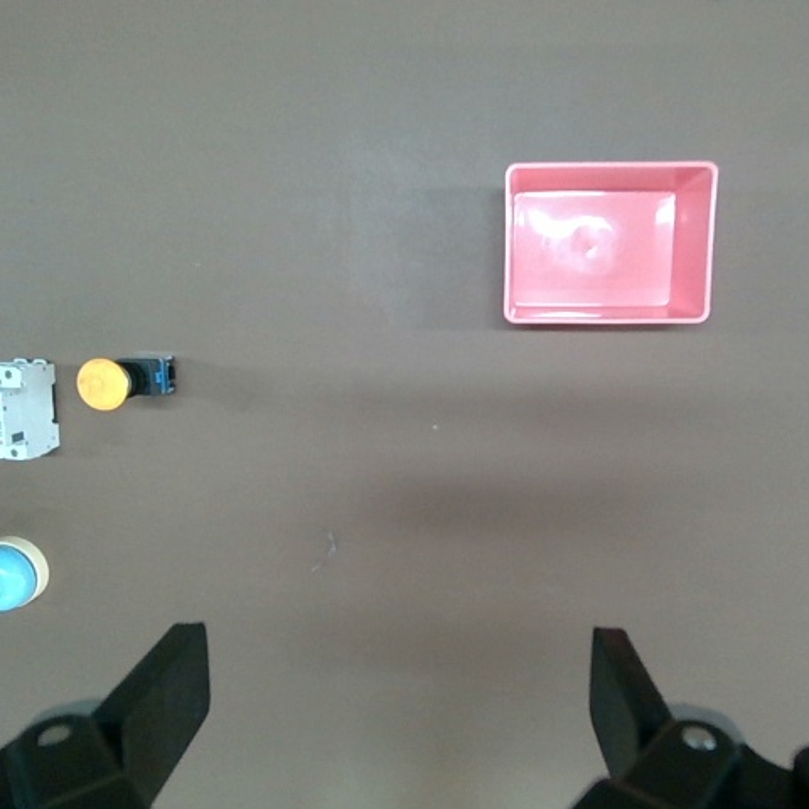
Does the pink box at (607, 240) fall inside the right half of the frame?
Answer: yes
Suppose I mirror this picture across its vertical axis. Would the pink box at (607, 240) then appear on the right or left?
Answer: left
